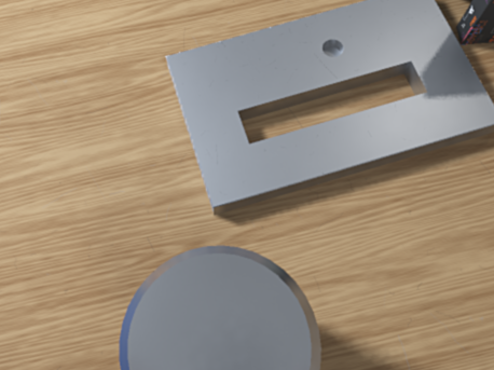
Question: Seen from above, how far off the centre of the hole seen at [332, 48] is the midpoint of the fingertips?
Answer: ~0.217 metres

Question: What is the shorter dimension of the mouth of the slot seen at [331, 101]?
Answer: ~0.024 metres

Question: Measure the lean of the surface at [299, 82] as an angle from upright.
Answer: ~90°

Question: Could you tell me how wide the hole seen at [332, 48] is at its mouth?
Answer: ~0.014 metres

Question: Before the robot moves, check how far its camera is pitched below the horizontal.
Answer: ~70°

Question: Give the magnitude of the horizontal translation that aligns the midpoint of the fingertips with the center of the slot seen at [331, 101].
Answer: ~0.179 metres

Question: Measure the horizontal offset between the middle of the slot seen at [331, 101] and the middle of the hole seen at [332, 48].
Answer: ~0.039 metres

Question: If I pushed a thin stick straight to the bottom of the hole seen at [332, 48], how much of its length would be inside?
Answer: ~0.008 metres

